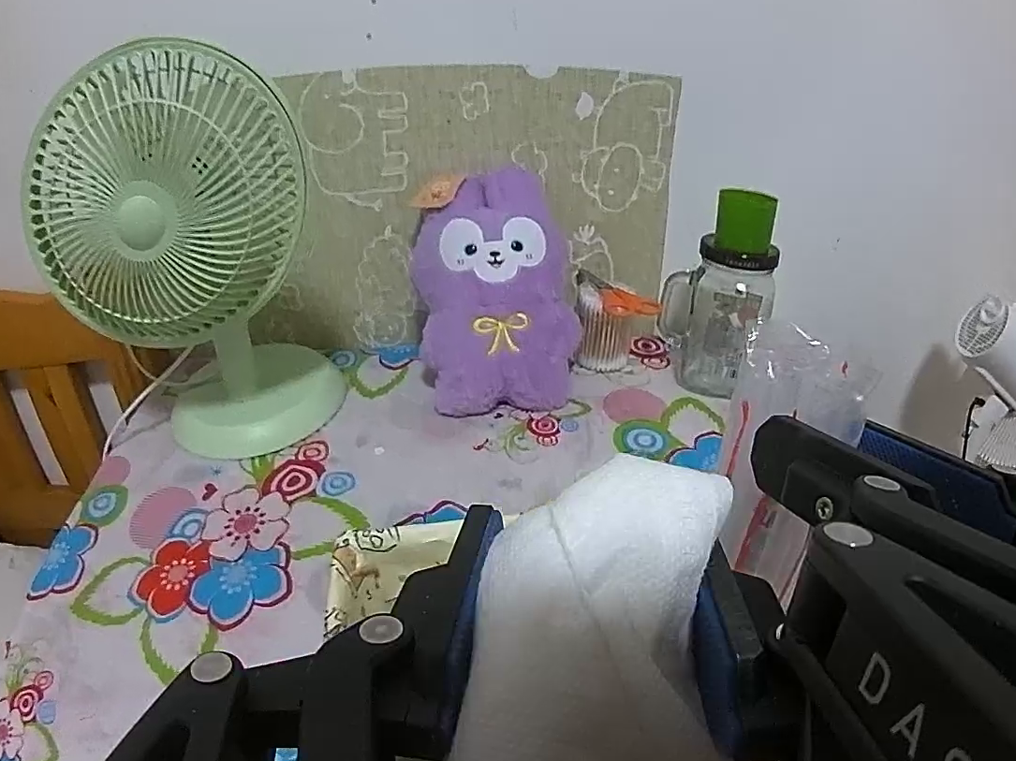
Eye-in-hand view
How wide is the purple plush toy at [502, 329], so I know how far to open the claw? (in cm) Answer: It measures about 11.8 cm.
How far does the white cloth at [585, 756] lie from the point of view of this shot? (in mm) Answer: It's 71 mm away.
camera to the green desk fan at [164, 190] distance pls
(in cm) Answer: 26.1 cm.
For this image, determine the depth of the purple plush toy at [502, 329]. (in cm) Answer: 46.1 cm from the camera.
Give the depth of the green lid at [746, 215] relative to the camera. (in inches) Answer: Maybe 17.9 in.
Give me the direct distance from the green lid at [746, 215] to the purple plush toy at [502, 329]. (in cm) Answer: I get 22.3 cm.
